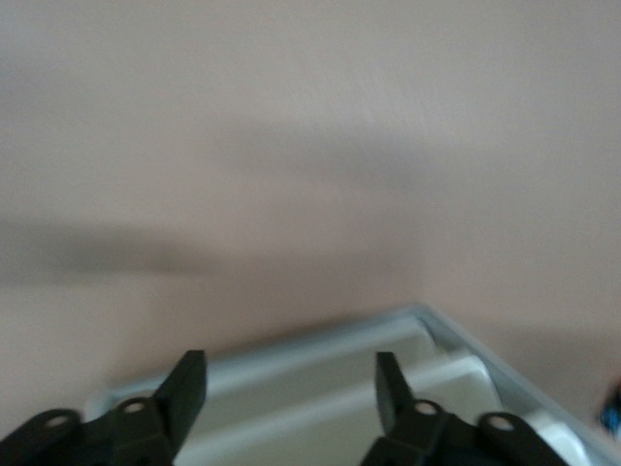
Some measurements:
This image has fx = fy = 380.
farther of point (x=106, y=259) and point (x=513, y=210): Point (x=513, y=210)
point (x=162, y=370) camera distance: 289 millimetres
point (x=249, y=191) camera distance: 266 millimetres
sensor-to-point (x=283, y=440) distance: 240 millimetres
distance camera to point (x=145, y=147): 235 millimetres
